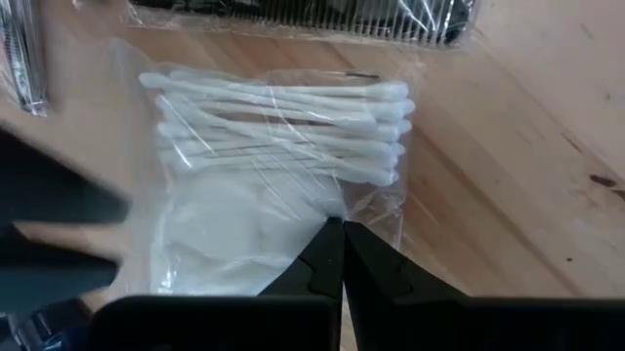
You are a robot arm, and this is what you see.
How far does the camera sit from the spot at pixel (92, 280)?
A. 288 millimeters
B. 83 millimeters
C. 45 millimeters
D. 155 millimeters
B
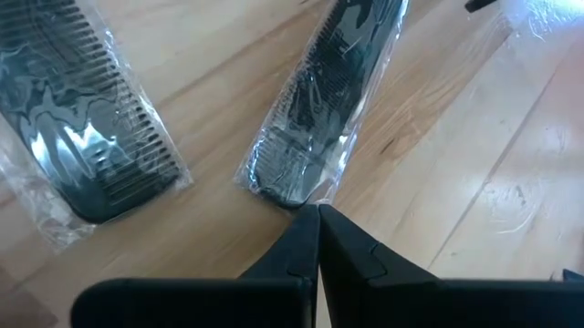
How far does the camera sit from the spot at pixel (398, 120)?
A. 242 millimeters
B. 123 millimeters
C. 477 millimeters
B
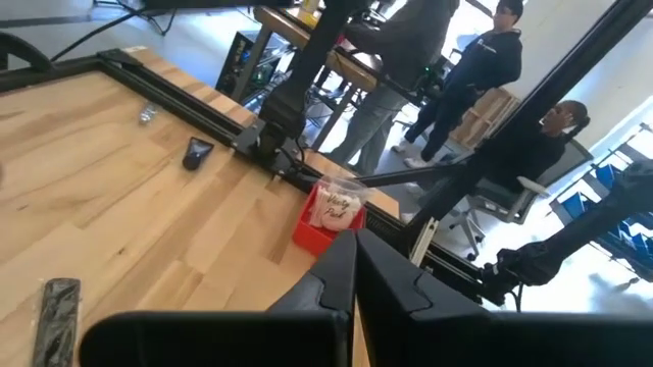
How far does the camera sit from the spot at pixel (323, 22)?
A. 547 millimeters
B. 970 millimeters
A
